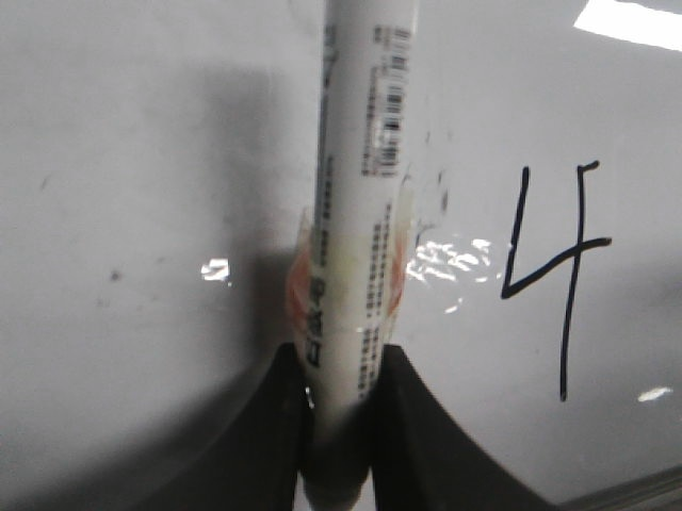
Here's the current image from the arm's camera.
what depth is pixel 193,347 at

Approx. 13.0 cm.

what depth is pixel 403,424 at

Approx. 8.2 cm.

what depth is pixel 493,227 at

Approx. 16.7 cm.

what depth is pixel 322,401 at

Approx. 10.6 cm.

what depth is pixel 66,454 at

Approx. 12.1 cm.

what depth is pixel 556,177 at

Approx. 17.7 cm.

